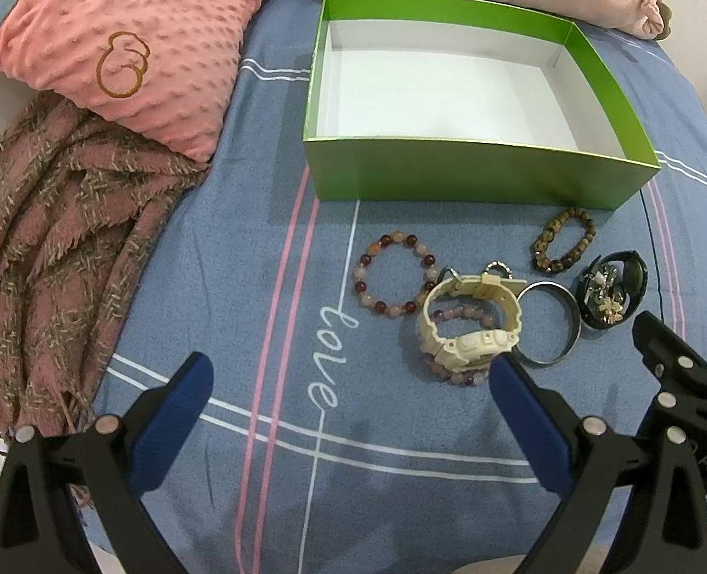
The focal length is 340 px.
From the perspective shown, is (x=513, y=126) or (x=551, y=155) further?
(x=513, y=126)

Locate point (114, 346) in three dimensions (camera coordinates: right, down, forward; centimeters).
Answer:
(-19.1, 5.2, 22.0)

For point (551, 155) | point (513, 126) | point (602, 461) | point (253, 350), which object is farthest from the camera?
point (513, 126)

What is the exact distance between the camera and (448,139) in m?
0.177

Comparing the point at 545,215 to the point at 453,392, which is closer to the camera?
the point at 453,392

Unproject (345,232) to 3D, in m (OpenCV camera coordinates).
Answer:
(-0.006, -0.039, 0.244)

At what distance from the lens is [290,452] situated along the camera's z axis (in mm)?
203

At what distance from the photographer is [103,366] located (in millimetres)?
214

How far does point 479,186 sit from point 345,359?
153 millimetres

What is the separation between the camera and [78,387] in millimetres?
194

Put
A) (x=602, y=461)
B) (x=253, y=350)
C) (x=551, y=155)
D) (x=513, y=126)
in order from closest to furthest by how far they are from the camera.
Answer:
(x=602, y=461), (x=551, y=155), (x=253, y=350), (x=513, y=126)

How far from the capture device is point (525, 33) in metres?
0.255

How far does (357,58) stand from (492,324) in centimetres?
29.0

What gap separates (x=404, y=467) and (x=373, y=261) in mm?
144

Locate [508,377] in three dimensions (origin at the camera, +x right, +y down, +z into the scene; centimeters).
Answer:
(4.9, 3.0, 9.8)

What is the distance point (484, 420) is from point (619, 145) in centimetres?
26.5

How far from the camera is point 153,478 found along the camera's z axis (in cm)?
6.6

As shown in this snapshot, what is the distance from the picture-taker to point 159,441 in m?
0.072

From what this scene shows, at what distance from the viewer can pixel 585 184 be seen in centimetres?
20.7

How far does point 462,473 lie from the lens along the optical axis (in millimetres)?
195

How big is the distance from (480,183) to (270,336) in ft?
0.595

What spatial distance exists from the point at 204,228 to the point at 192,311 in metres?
0.067

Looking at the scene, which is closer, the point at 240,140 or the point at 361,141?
the point at 361,141
